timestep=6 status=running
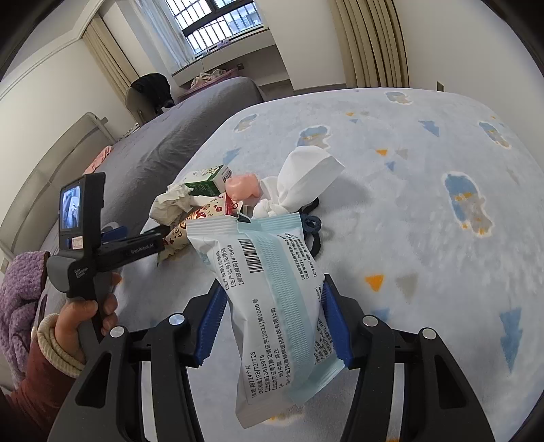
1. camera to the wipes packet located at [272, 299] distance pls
9.1 centimetres
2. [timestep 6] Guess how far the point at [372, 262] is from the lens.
15.7 centimetres
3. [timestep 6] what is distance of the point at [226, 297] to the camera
10.3 centimetres
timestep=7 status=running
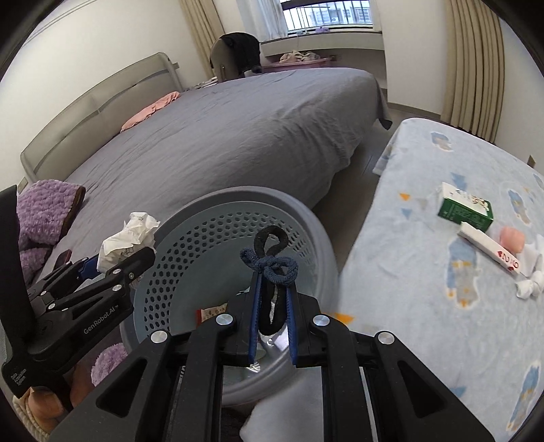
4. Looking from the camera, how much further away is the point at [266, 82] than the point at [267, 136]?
38.7 centimetres
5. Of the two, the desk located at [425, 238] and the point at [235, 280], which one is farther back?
The point at [235, 280]
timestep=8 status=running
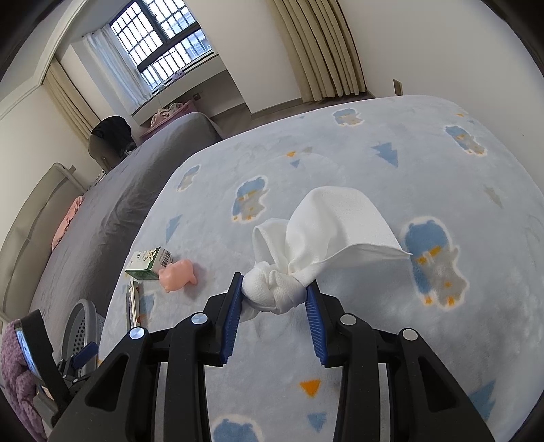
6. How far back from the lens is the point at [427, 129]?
23.0 centimetres
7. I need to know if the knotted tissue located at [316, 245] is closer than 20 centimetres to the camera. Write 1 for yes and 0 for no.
1
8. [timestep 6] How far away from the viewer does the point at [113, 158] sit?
106.6 centimetres
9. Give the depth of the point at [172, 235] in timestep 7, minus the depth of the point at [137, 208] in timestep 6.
-22.4 centimetres
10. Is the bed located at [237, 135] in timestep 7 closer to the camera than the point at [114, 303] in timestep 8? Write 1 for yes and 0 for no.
0
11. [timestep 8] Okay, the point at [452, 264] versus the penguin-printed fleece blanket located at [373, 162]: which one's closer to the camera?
The point at [452, 264]
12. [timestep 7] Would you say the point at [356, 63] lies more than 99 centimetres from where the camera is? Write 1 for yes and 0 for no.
1
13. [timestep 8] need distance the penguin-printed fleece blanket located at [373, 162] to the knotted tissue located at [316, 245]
18.8 centimetres
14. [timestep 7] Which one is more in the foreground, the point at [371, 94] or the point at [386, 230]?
The point at [386, 230]
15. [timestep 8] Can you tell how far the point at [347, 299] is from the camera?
15.5 centimetres
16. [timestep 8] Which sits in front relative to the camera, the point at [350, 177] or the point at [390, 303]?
The point at [390, 303]
